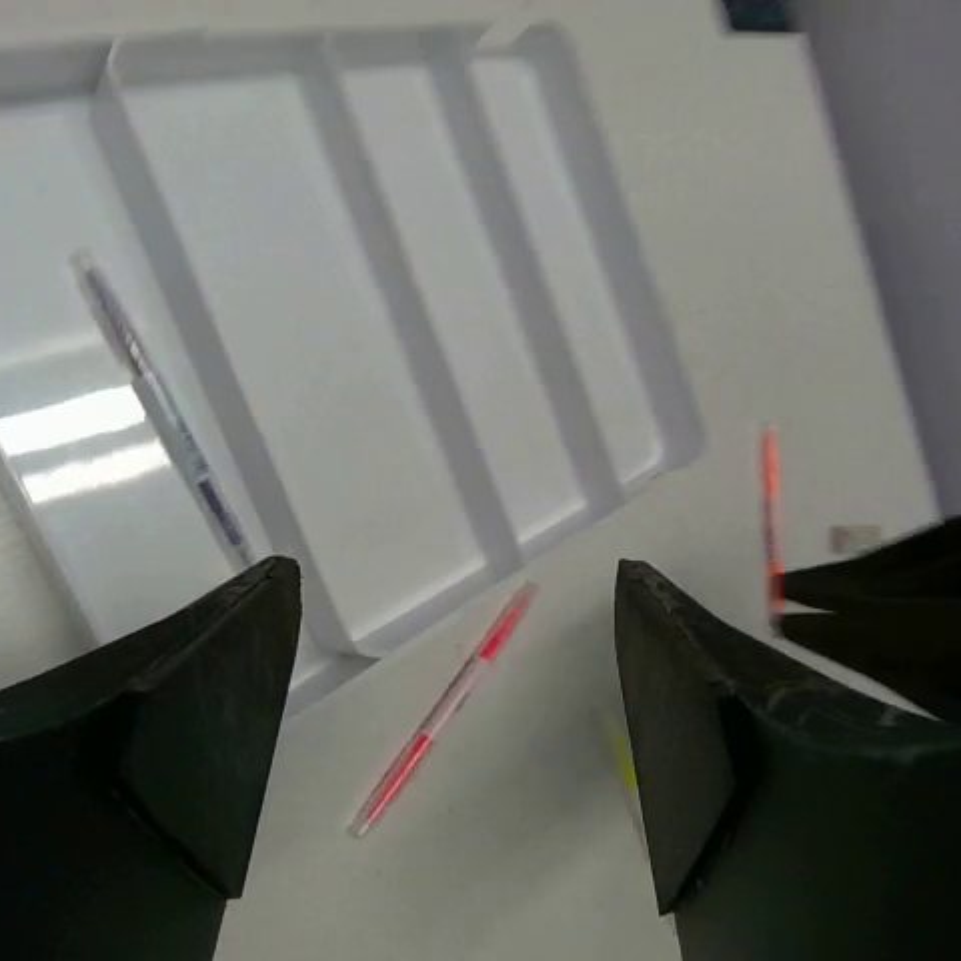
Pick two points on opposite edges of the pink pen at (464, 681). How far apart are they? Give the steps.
Actual span ≈ 15.4 cm
Endpoints: (355, 835), (533, 585)
Span in pixels = √((533 − 355)² + (835 − 585)²) = 307 px
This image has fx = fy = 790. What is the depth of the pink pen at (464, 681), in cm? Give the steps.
Depth = focal length × actual span ÷ span in pixels = 790 × 15.4 ÷ 307 = 39.6 cm
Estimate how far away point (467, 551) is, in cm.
40.4
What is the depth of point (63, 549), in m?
0.297
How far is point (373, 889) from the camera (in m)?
0.360
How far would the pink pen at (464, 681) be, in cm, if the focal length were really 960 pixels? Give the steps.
Depth = focal length × actual span ÷ span in pixels = 960 × 15.4 ÷ 307 = 48.2 cm
